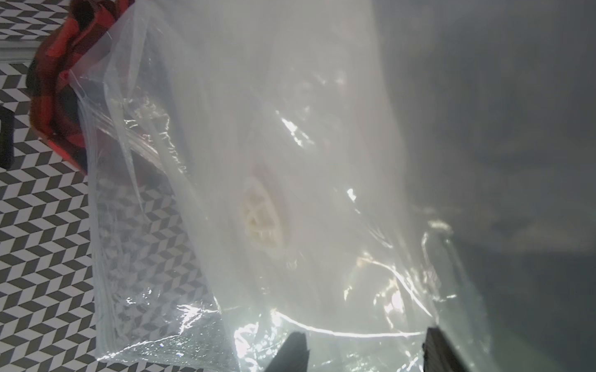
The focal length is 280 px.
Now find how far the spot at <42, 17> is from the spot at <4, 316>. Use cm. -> 51.9 cm.
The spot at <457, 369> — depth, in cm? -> 6.7 cm.
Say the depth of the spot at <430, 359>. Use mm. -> 80 mm.
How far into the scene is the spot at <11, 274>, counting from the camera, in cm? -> 60.5 cm.
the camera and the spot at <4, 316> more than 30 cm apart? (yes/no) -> Yes.
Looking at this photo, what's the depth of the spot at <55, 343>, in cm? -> 65.2 cm.
